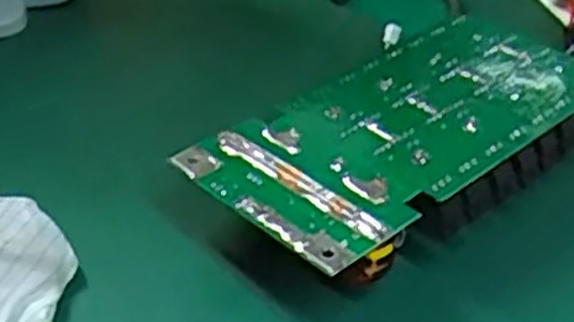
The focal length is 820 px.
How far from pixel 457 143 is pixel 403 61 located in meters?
0.098

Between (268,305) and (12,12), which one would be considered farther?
(12,12)

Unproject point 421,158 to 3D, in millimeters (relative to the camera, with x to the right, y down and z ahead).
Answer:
(74, -1, 464)

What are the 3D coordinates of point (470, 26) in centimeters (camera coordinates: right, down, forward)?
(12.9, -9.4, 59.4)

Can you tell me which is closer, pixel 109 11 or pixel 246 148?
pixel 246 148

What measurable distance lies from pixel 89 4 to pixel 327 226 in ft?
1.246

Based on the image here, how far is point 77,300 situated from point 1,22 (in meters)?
0.277

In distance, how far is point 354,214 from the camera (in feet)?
1.394

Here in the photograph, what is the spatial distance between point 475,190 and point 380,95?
0.309 feet

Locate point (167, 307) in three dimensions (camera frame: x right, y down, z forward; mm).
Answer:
(-66, 81, 444)

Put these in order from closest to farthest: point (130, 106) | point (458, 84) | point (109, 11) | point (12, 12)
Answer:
point (458, 84), point (12, 12), point (109, 11), point (130, 106)

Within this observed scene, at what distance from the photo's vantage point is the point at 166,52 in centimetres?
83.3

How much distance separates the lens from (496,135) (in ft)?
1.583

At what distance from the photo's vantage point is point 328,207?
1.405 feet

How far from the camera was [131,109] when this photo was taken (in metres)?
0.858

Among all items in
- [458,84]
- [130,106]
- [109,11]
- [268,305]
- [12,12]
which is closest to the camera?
[268,305]

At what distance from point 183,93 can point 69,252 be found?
0.458m

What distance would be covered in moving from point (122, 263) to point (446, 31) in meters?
0.282

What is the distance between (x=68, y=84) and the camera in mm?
763

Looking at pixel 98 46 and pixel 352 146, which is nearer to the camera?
pixel 352 146

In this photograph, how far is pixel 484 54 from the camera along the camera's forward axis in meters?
0.556

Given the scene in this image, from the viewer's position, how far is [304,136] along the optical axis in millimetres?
488

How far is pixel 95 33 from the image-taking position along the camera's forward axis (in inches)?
29.19
